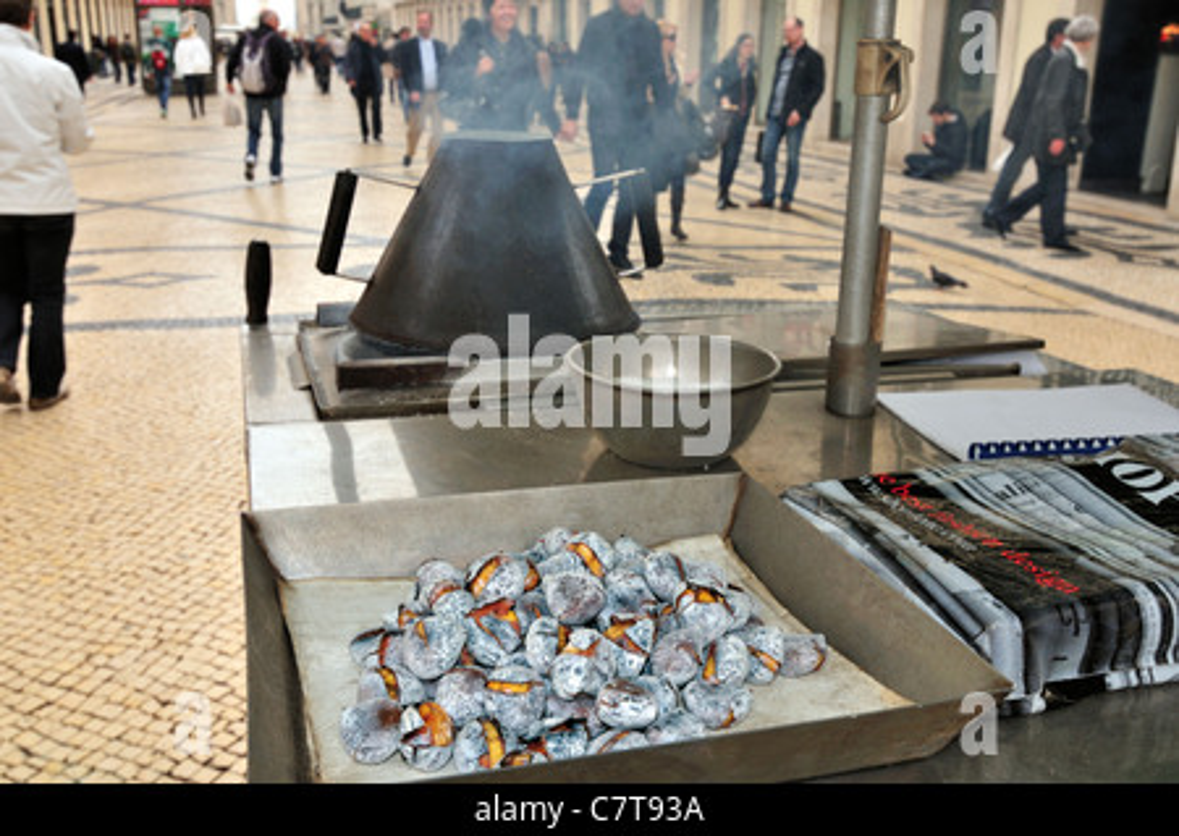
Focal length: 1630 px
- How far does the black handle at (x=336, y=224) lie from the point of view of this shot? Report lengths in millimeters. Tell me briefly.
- Around 1509mm.
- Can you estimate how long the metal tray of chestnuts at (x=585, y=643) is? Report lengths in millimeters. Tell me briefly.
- About 474mm, I think.
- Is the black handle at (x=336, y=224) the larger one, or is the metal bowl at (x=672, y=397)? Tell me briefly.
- Looks like the metal bowl.
